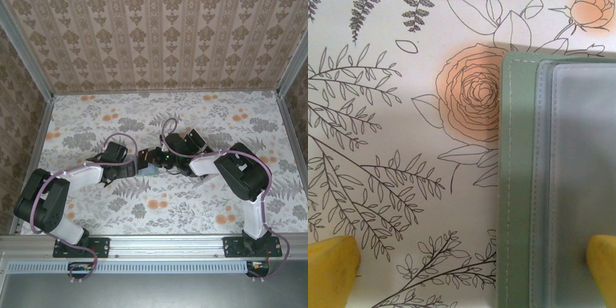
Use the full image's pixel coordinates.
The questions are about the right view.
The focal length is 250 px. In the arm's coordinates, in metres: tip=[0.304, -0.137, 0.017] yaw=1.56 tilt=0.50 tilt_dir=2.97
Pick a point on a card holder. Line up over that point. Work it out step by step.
Card holder: at (519, 192)
Spot straight below the gripper: (479, 242)
Offset right in the picture ≈ 0.015 m
Offset up in the picture ≈ 0.019 m
Picture right, in the arm's axes = (cos(yaw), sin(yaw)) = (cos(1.56), sin(1.56)) = (0.011, 1.000)
Picture up, in the arm's axes = (-sin(yaw), cos(yaw)) = (-1.000, 0.011)
Move = offset right · picture right + offset up · picture up = 0.015 · (0.011, 1.000) + 0.019 · (-1.000, 0.011) = (-0.019, 0.015) m
Goal = tip + move = (0.304, -0.137) + (-0.019, 0.015) = (0.285, -0.122) m
Length of the move = √((-0.019)² + 0.015²) = 0.024 m
Already lined up (within 0.02 m)? 0.024 ≥ 0.02, so no
